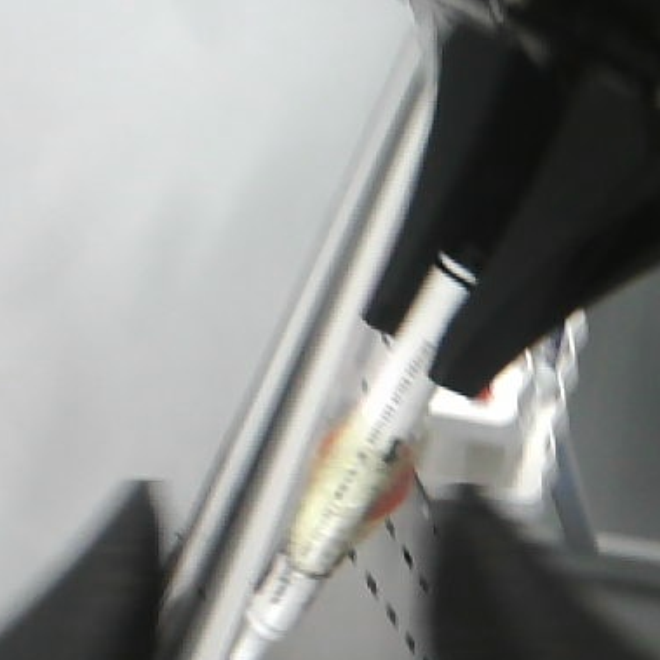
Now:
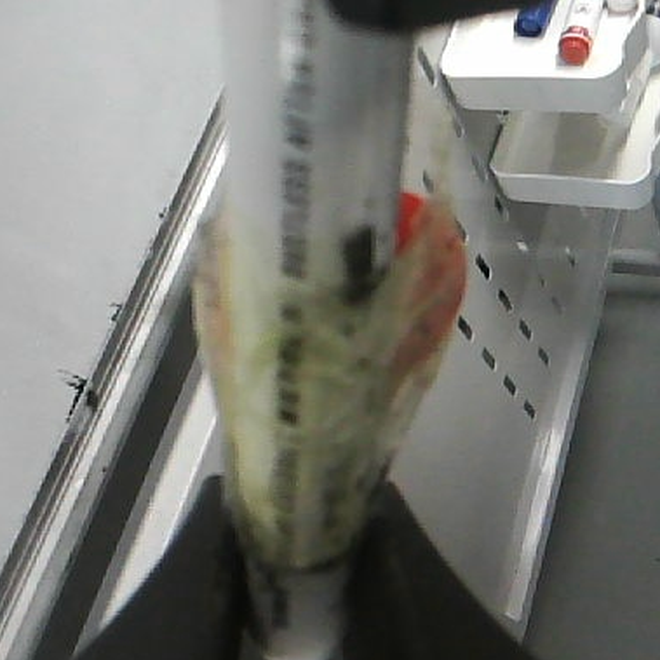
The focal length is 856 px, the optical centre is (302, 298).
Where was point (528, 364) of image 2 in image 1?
hidden
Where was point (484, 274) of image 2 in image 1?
[407, 563]
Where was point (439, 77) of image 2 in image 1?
hidden
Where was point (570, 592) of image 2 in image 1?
out of view
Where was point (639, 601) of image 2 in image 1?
out of view
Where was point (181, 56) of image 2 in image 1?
[197, 416]
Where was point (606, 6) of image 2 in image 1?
hidden
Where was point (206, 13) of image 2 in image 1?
[216, 382]
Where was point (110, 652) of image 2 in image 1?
on the gripper
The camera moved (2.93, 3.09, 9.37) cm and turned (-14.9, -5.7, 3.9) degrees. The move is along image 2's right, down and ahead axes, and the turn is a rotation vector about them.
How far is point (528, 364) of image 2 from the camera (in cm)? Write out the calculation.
Same point in image 1: hidden, so can't triangulate
Depth by eye ≈ 56.7 cm
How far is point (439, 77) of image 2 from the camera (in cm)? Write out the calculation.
Same point in image 1: hidden, so can't triangulate
Depth by eye ≈ 42.1 cm
